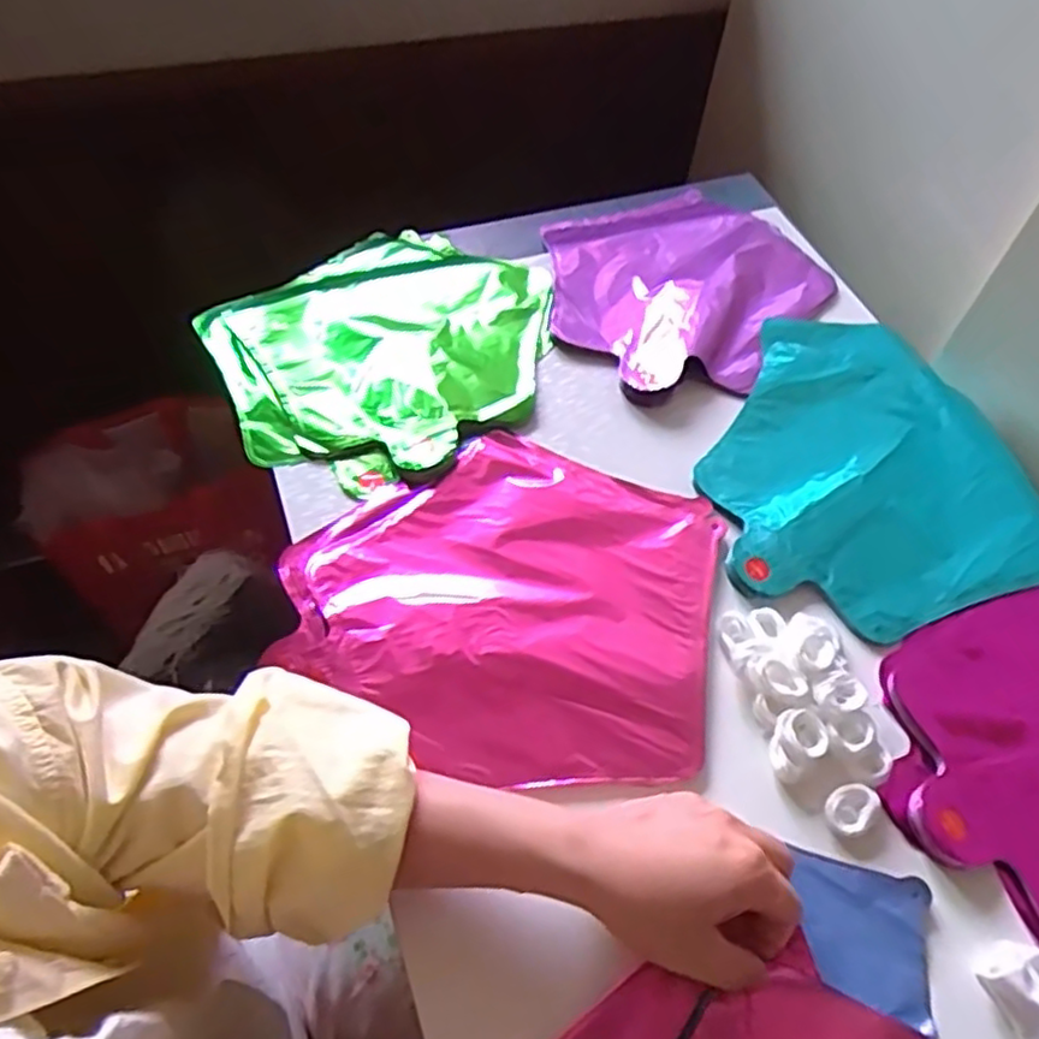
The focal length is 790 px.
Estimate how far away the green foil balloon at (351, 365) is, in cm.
58.7
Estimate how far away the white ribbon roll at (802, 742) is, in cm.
41.7
